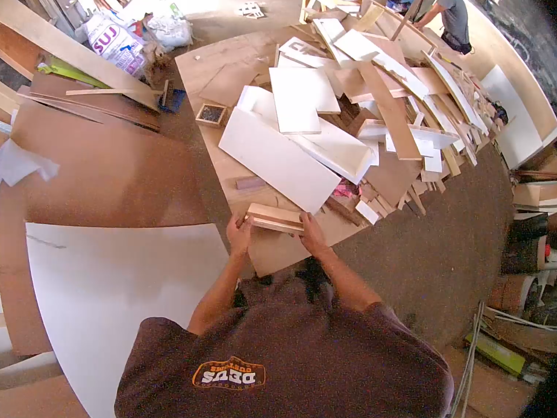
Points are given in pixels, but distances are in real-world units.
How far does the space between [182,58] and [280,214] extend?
3.214 feet

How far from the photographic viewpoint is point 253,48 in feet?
3.212

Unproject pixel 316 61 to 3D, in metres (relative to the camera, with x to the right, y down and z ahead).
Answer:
(0.193, -0.665, 0.859)

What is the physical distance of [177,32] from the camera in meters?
1.658

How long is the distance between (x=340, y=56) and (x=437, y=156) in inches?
23.35

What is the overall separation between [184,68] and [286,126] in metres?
0.689

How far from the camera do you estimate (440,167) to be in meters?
0.755

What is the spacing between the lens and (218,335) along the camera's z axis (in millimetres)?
367

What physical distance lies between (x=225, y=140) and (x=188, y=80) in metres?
0.456

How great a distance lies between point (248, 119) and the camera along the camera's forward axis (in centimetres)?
73.1

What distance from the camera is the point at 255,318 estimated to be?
1.333ft

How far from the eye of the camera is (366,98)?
73.2 cm

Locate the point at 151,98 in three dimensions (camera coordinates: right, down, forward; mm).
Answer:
(-1127, -1006, 1623)

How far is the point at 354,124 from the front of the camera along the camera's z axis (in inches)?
33.97

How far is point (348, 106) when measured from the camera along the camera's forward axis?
0.846 m

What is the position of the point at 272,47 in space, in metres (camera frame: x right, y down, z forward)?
(-0.005, -0.865, 0.987)
